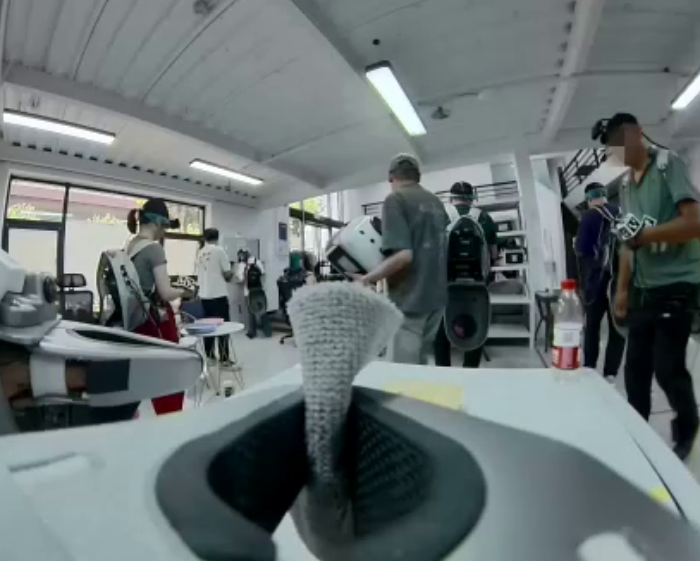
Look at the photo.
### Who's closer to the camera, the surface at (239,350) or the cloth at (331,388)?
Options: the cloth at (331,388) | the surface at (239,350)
the cloth at (331,388)

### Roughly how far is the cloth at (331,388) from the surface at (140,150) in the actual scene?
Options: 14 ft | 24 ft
14 ft

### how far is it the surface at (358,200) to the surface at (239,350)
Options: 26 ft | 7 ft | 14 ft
14 ft

